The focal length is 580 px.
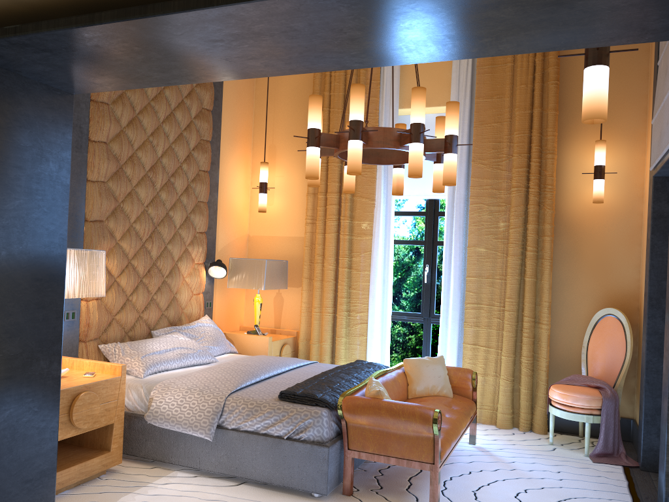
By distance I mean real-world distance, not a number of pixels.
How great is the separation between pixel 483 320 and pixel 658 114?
7.30ft

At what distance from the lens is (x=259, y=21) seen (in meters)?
1.71

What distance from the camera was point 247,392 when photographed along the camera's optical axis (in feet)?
12.5

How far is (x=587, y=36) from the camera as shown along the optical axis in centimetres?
171

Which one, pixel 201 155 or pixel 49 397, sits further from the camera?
pixel 201 155

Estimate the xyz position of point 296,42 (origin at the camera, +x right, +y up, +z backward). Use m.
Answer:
(-0.12, 0.71, -1.86)

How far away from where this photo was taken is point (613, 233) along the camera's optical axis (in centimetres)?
508

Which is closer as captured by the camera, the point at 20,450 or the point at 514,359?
the point at 20,450

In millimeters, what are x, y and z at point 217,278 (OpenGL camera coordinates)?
(-1147, -152, -5664)

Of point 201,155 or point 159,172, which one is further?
point 201,155

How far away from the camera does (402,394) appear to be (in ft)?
14.4

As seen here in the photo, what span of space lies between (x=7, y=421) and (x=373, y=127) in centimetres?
250

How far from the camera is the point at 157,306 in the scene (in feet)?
16.2

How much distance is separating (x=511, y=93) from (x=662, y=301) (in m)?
2.24

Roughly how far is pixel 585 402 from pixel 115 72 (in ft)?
13.1

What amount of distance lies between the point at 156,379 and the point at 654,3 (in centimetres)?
369

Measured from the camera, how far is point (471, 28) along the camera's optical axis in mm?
1690

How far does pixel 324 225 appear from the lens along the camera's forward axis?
5909 millimetres

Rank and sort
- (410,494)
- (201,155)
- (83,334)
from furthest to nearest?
1. (201,155)
2. (83,334)
3. (410,494)

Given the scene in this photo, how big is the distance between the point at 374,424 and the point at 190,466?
4.11 ft

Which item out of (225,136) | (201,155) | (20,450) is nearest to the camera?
(20,450)

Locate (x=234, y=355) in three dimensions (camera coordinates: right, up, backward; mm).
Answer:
(-920, -850, -5351)

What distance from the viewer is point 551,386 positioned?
478cm
